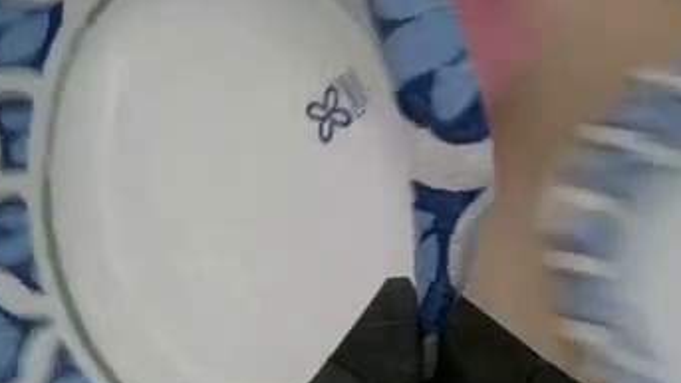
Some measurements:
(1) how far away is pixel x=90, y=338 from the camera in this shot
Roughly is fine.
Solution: 6 inches
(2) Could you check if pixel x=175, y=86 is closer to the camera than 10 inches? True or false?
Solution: true
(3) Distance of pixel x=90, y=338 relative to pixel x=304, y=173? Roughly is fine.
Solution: 3 inches
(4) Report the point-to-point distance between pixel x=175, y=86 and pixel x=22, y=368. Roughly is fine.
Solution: 3 inches
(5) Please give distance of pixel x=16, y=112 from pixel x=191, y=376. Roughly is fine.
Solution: 3 inches
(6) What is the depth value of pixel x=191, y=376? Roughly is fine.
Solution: 6 inches
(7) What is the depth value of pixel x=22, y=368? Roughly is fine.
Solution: 6 inches
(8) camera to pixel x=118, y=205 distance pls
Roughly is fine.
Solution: 7 inches
